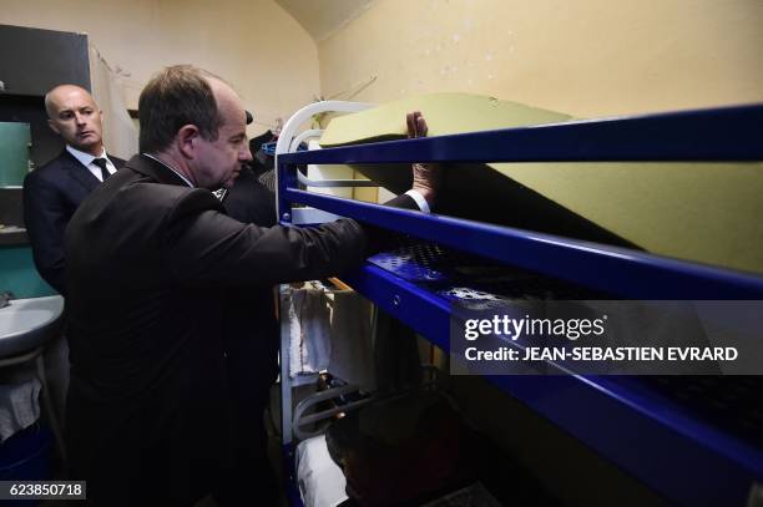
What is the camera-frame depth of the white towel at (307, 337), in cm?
120.6
